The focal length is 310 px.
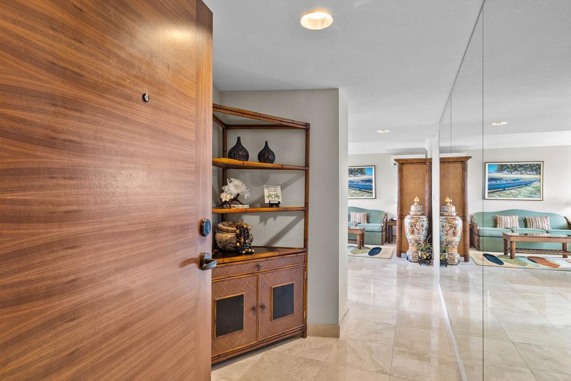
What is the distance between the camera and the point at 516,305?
1075mm

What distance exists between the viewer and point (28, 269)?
24.1 inches

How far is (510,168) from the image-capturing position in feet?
3.72

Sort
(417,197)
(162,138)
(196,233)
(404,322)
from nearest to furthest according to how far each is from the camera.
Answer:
(162,138)
(196,233)
(404,322)
(417,197)

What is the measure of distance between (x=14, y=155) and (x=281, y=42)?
1.78 m

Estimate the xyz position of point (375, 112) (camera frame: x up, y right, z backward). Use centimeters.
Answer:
(93, 108, -379)

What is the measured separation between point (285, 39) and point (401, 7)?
698 millimetres

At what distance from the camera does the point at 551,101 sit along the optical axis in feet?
2.64

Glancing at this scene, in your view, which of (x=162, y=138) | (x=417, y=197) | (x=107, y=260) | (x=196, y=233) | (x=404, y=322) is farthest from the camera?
(x=417, y=197)

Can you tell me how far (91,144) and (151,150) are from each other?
0.21 meters

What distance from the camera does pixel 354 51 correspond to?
2158mm

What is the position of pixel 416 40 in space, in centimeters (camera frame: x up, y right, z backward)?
(93, 82, -198)

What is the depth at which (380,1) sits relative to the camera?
1.60 meters

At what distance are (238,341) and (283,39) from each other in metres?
2.14

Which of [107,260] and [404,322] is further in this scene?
[404,322]

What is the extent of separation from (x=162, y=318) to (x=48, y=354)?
0.37 m

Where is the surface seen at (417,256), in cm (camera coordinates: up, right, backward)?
(-125, 248, -582)

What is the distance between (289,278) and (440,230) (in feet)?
6.87

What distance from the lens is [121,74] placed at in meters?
0.86

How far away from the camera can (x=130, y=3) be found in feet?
2.94

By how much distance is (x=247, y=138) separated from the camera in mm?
2926

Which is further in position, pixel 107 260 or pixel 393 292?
pixel 393 292

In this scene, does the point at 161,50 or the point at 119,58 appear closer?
the point at 119,58
